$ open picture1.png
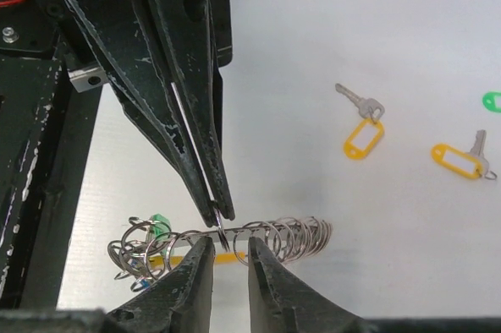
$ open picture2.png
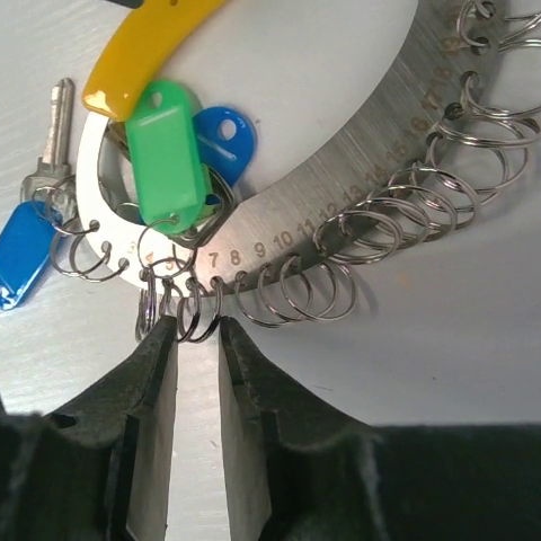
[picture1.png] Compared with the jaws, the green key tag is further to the right in the image.
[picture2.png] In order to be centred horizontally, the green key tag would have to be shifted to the right.
